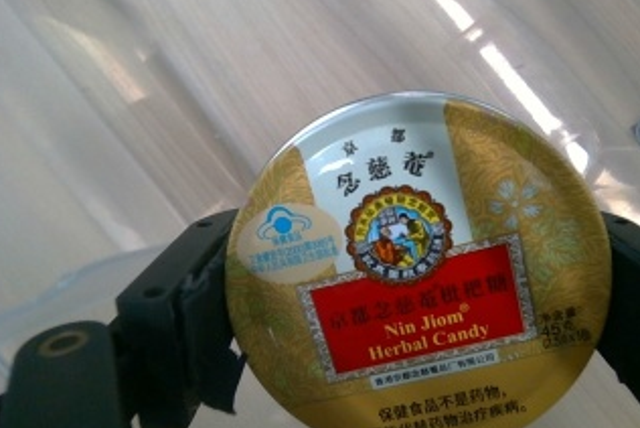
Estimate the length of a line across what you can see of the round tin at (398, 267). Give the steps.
Actual size: about 6.0 cm
Edges: (227, 267), (608, 267)
Size in pixels = 608 - 227 = 381 px
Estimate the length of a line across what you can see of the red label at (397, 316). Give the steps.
Actual size: about 3.1 cm
Edges: (325, 334), (515, 288)
Size in pixels = sqrt((515 - 325)^2 + (334 - 288)^2) = 195 px
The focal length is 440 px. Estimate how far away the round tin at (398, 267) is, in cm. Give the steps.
Depth = focal length * actual size / size in pixels = 440 * 6.0 / 381 = 6.9 cm
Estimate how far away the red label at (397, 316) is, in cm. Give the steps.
Depth = focal length * actual size / size in pixels = 440 * 3.1 / 195 = 7.0 cm
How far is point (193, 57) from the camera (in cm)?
15.6
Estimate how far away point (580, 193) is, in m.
0.066
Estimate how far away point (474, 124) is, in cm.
6.3
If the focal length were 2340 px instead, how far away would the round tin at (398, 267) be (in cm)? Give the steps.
Depth = focal length * actual size / size in pixels = 2340 * 6.0 / 381 = 36.9 cm
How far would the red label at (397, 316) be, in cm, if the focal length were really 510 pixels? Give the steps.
Depth = focal length * actual size / size in pixels = 510 * 3.1 / 195 = 8.1 cm
